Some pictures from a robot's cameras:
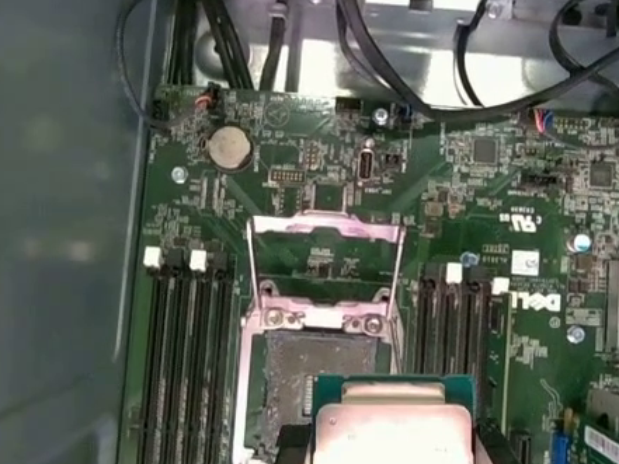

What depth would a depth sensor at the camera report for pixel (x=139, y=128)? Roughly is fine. 27cm
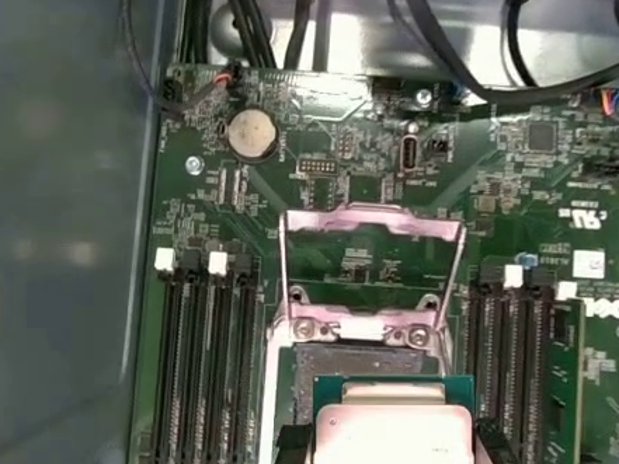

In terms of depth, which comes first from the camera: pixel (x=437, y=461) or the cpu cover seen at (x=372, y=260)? pixel (x=437, y=461)
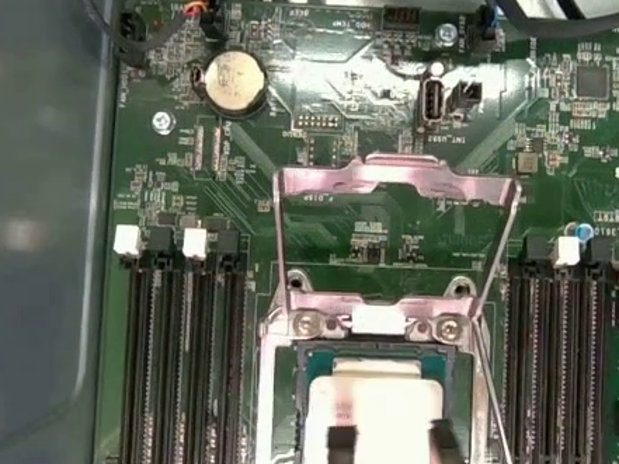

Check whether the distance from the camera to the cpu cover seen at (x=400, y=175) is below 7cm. nope
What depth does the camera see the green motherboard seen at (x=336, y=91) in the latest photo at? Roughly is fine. 19cm
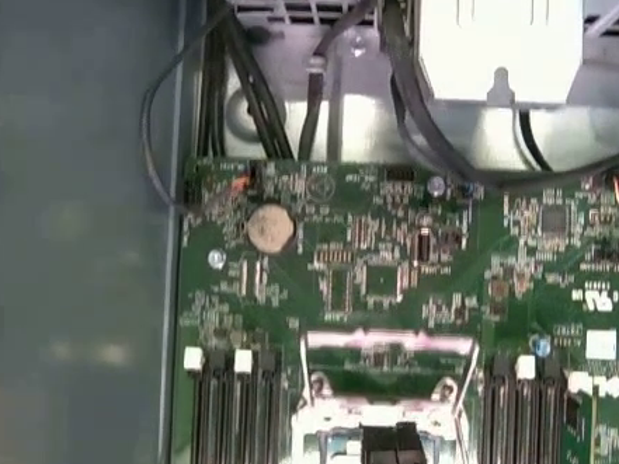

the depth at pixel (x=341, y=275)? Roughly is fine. 24cm
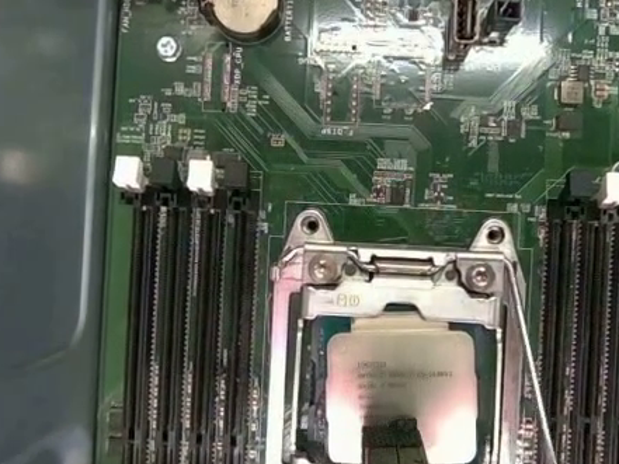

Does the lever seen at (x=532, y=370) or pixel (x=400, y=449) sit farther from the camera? the lever seen at (x=532, y=370)
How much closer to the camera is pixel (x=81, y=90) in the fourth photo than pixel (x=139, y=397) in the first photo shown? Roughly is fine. 10cm
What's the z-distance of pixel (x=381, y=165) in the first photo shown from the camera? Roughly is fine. 27cm
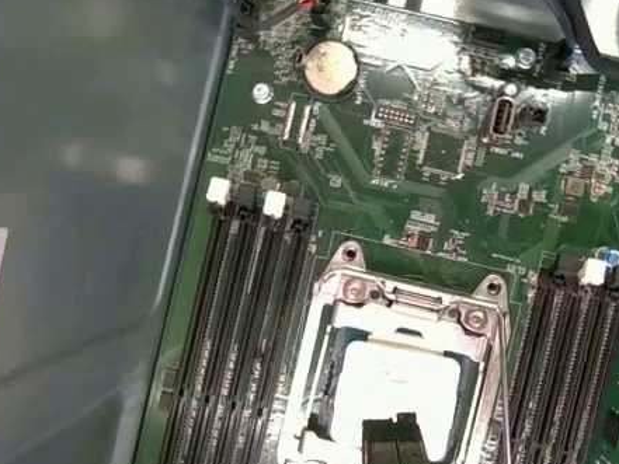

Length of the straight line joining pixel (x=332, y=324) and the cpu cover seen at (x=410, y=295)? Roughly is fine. 3cm
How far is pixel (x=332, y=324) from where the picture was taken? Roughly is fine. 21cm
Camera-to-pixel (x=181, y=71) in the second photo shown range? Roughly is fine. 24cm
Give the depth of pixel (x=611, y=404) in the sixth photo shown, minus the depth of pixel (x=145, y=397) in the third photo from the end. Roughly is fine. -3cm
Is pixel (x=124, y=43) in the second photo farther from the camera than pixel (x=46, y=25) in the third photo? yep
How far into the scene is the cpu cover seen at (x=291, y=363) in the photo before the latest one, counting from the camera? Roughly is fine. 17cm
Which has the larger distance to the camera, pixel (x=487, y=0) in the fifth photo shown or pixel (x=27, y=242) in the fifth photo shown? pixel (x=487, y=0) in the fifth photo shown
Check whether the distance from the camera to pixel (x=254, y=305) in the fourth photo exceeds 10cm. yep
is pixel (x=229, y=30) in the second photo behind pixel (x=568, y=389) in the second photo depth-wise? yep
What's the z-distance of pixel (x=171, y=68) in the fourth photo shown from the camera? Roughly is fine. 22cm
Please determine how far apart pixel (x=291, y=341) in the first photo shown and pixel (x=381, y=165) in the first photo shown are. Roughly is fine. 9cm
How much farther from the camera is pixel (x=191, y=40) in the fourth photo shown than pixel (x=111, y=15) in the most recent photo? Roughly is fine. 9cm
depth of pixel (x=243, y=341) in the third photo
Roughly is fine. 19cm
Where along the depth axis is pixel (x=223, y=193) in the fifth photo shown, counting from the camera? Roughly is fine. 16cm
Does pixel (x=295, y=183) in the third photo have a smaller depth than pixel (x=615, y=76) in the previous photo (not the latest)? yep
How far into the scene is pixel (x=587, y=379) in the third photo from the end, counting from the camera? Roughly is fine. 21cm
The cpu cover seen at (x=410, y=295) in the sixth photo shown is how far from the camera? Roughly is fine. 20cm
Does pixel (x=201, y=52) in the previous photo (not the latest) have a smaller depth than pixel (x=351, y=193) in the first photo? yep
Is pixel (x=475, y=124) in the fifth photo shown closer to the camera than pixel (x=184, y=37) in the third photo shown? yep
